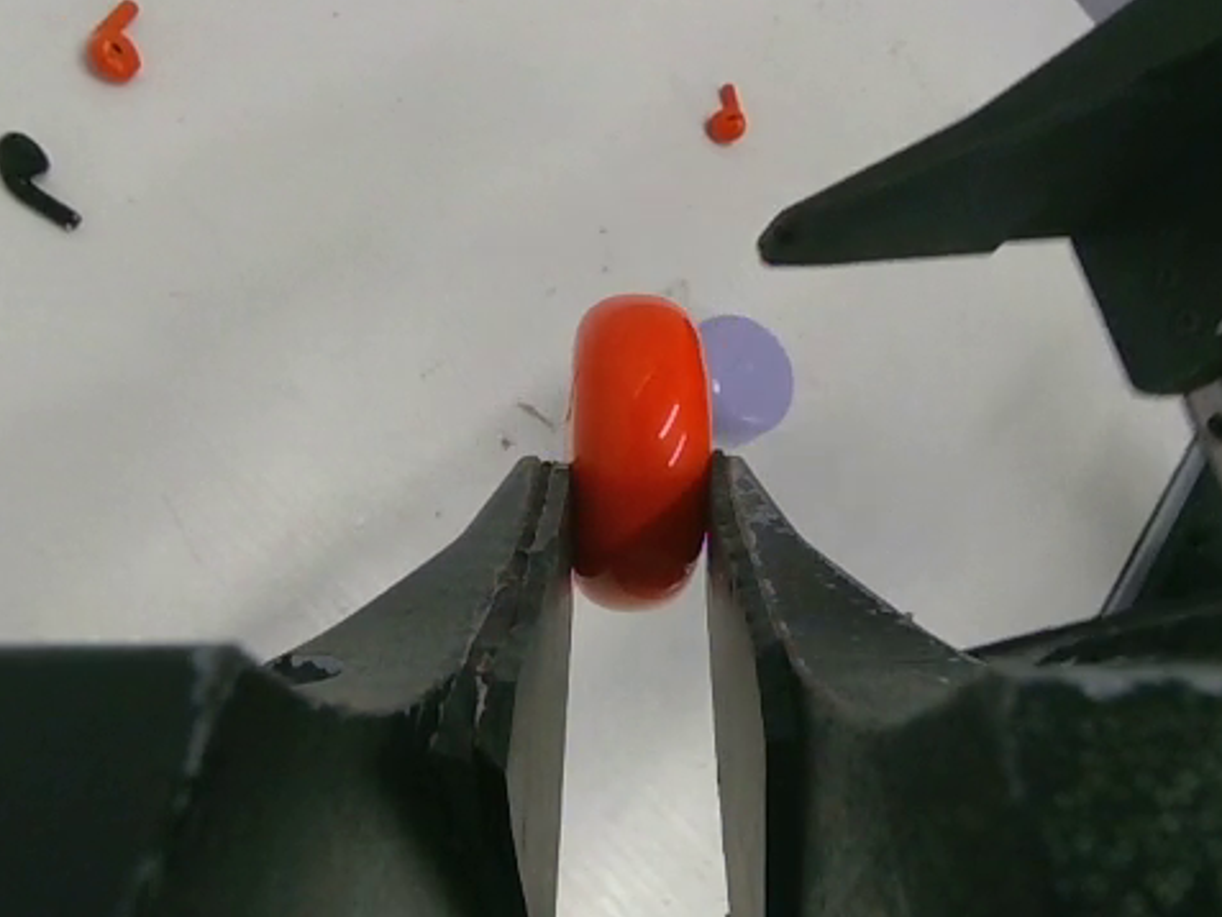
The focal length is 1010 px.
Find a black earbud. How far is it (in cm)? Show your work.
Location: (21, 162)
Edge pixels: (5, 134), (55, 224)
Apparent size = √((55 - 5)² + (224 - 134)²) = 103 px
Real size ≈ 3.0 cm
Distance = focal length × real size / apparent size = 1010 × 3.0 / 103 = 29.4 cm
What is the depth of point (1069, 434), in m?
0.489
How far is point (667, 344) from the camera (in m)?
0.145
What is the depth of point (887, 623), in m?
0.086
